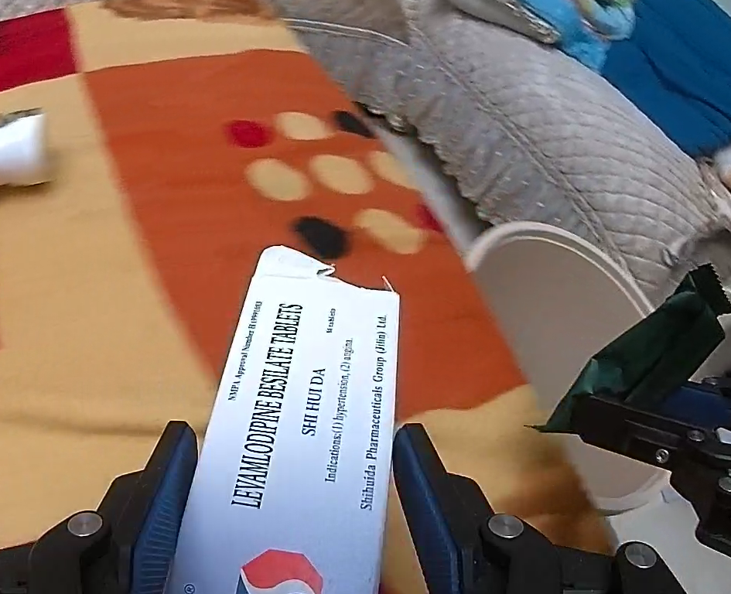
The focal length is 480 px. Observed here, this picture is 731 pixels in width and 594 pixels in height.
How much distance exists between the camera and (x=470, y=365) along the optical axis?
226 mm

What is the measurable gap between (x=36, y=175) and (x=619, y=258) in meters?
0.750

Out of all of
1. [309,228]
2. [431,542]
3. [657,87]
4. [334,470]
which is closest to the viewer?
[431,542]

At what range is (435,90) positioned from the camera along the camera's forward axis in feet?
3.427

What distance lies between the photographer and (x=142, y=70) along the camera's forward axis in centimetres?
30.5

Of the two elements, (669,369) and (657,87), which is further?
(657,87)

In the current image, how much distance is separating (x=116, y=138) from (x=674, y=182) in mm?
830

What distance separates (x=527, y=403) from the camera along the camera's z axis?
22.4 centimetres

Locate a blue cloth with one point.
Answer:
[681,72]

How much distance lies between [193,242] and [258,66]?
19.6 centimetres

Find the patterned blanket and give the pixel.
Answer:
[31, 358]

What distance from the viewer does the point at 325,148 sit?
0.964 ft

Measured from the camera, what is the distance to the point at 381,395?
0.376 ft

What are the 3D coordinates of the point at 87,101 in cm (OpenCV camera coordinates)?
(-18.7, -14.0, 27.0)

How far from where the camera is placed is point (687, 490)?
0.111 metres

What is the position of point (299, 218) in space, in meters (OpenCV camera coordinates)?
(-0.034, -0.042, 0.250)

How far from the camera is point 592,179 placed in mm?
722

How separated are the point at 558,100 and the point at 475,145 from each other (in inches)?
8.72

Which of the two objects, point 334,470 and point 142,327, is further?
point 142,327

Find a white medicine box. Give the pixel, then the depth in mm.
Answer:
(294, 474), 99 mm
